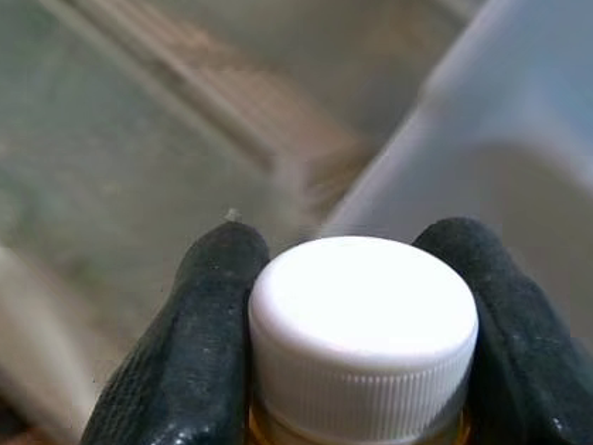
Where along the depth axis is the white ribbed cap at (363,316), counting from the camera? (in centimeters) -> In this image, the depth of the white ribbed cap at (363,316) is roughly 6.6 centimeters.
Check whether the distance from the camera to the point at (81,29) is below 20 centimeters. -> no
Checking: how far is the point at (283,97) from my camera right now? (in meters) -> The point at (283,97) is at a depth of 0.509 meters.
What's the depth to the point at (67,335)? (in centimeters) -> The point at (67,335) lies at roughly 48.3 centimeters from the camera.
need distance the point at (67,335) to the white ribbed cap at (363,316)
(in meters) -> Taking depth into account, the point at (67,335) and the white ribbed cap at (363,316) are 0.469 meters apart.
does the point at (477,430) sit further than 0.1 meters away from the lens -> no
